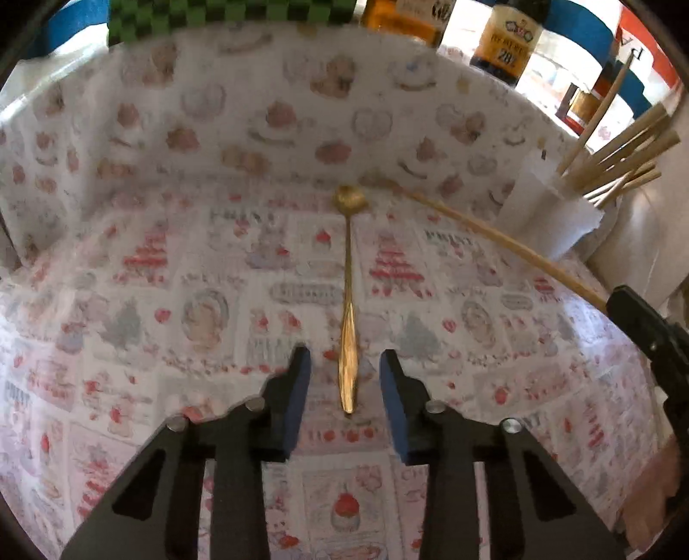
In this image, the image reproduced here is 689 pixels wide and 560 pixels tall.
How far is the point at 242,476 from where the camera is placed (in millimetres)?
48

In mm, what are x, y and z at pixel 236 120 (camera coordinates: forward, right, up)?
(161, -82, 128)

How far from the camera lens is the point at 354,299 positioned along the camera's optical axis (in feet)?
0.52

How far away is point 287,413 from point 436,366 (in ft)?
0.32

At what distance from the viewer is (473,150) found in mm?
215

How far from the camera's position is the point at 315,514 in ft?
0.28

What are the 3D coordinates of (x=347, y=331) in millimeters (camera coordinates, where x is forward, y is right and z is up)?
(144, 2, -24)

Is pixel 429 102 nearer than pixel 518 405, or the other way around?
pixel 518 405

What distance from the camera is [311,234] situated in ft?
0.61

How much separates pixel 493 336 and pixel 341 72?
0.719 feet

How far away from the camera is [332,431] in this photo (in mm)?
110

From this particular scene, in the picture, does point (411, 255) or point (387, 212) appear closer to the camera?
point (411, 255)

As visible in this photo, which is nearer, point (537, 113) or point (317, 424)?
point (317, 424)

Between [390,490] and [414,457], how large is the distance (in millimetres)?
57

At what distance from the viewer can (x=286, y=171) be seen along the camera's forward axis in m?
0.21

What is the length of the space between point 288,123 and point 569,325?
31.8cm

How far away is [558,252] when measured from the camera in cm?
18.4

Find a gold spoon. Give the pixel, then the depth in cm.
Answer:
(346, 301), 15.7 cm

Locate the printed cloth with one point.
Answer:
(172, 301)
